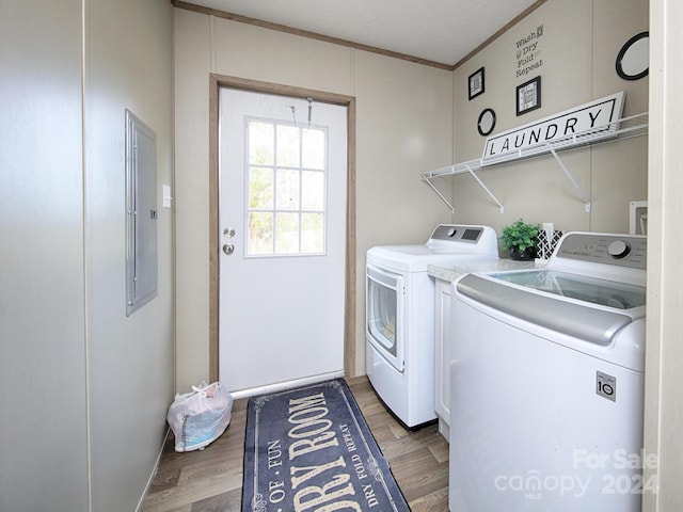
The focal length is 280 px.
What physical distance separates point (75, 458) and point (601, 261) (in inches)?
70.3

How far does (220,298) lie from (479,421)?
5.23 feet

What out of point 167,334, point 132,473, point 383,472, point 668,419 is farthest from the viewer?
point 167,334

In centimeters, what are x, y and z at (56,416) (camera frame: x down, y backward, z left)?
(37, -66, 67)

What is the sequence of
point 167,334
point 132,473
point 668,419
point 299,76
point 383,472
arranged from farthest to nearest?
point 299,76
point 167,334
point 383,472
point 132,473
point 668,419

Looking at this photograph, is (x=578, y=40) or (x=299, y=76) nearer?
(x=578, y=40)

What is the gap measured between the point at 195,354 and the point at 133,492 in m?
0.77

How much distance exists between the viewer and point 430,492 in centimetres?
124

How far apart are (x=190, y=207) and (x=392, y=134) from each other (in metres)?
1.53

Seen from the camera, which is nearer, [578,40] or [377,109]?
[578,40]

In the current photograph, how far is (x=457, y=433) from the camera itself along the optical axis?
1034 millimetres

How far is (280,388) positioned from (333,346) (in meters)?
0.48

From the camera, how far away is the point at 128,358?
3.52 ft

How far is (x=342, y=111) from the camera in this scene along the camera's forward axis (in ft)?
6.88

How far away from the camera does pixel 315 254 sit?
81.6 inches

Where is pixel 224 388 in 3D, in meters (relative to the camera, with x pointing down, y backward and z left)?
(0.81, -1.71, 0.71)

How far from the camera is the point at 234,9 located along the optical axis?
173 cm

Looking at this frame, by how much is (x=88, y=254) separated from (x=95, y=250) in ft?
0.16

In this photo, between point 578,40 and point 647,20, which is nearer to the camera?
point 647,20

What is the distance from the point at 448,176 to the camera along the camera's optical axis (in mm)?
2338

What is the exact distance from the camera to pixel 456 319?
1037 mm

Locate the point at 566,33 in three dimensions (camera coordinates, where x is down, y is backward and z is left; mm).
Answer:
(-1178, -1497, -1189)

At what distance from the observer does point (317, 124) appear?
204 cm
